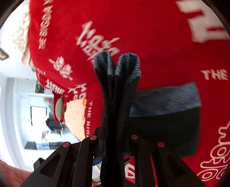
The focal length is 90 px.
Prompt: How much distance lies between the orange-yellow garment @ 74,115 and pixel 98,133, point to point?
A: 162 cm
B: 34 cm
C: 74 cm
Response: C

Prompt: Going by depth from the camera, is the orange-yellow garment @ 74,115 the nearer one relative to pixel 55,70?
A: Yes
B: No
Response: B

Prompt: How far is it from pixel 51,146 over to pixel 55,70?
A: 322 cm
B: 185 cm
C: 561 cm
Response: C

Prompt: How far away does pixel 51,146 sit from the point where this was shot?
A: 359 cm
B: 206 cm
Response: A

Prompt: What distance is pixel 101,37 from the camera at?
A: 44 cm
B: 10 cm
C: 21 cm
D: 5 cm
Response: C

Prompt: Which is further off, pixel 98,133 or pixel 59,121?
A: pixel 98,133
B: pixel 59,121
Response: B

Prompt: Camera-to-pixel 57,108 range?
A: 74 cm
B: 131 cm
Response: B

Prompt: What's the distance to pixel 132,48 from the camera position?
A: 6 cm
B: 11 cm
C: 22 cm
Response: C

